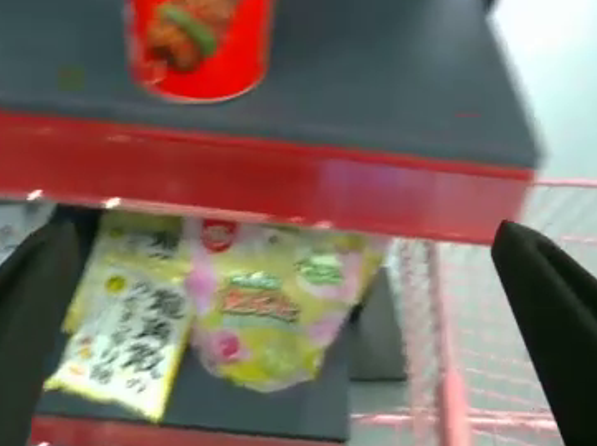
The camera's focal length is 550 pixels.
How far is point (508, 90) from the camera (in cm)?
27.2
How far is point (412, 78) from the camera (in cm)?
27.3
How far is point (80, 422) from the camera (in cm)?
59.1
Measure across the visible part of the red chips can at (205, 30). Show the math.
True span ≈ 6.1 cm
Opposite edges: (126, 30), (270, 30)
Apparent span = 270 − 126 = 144 px
